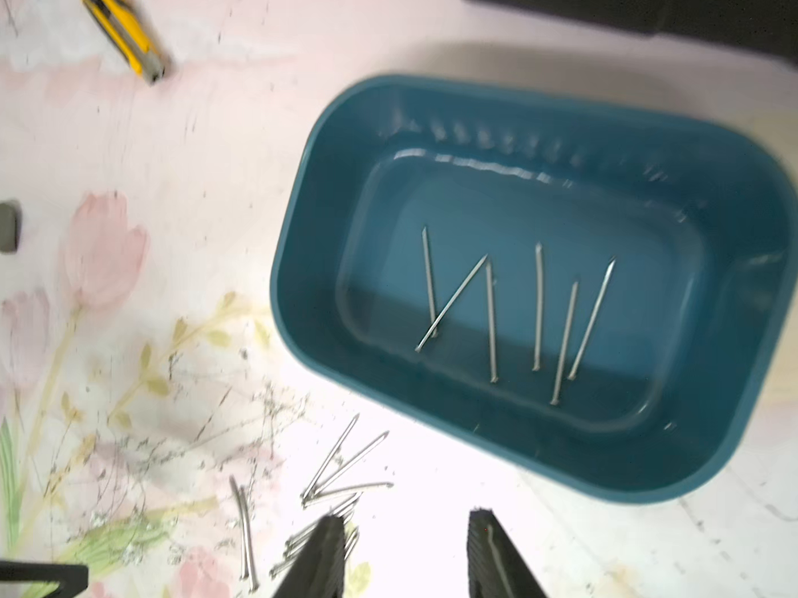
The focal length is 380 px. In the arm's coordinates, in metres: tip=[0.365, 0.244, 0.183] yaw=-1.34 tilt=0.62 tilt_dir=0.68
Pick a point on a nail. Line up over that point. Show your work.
Nail: at (485, 255)
Going straight down, the gripper lands at: (464, 441)
Gap right in the picture ~ 0.006 m
Gap up in the picture ~ 0.102 m
Picture right, in the arm's axes = (cos(yaw), sin(yaw)) = (cos(-1.34), sin(-1.34)) = (0.229, -0.973)
Picture up, in the arm's axes = (-sin(yaw), cos(yaw)) = (0.973, 0.229)
Move = gap right * picture right + gap up * picture up = 0.006 * (0.229, -0.973) + 0.102 * (0.973, 0.229) = (0.101, 0.018) m
Goal = tip + move = (0.365, 0.244) + (0.101, 0.018) = (0.466, 0.262) m
Distance to move = sqrt(0.101**2 + 0.018**2) = 0.103 m
Lined up before moving (within 0.02 m)? 0.103 >= 0.02, so no
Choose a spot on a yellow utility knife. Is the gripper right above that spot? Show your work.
Yellow utility knife: at (142, 55)
Going straight down, the gripper lands at: (464, 441)
Gap right in the picture ~ -0.298 m
Gap up in the picture ~ 0.292 m
Picture right, in the arm's axes = (cos(yaw), sin(yaw)) = (cos(-1.34), sin(-1.34)) = (0.229, -0.973)
Picture up, in the arm's axes = (-sin(yaw), cos(yaw)) = (0.973, 0.229)
Move = gap right * picture right + gap up * picture up = -0.298 * (0.229, -0.973) + 0.292 * (0.973, 0.229) = (0.216, 0.357) m
Goal = tip + move = (0.365, 0.244) + (0.216, 0.357) = (0.581, 0.601) m
Distance to move = sqrt(0.216**2 + 0.357**2) = 0.417 m
Lined up (within 0.02 m)? 0.417 >= 0.02, so no
